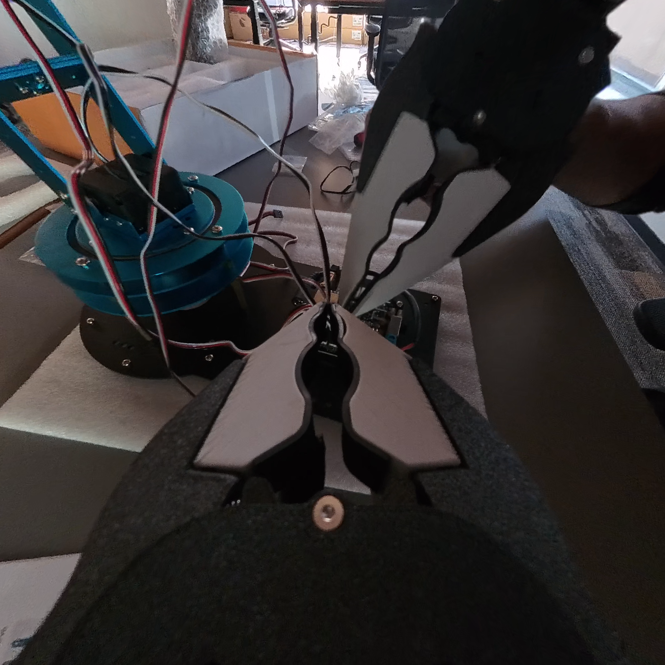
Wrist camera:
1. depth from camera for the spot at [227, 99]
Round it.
35 centimeters
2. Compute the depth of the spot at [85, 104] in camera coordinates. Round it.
15 centimeters
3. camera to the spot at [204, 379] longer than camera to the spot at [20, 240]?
no
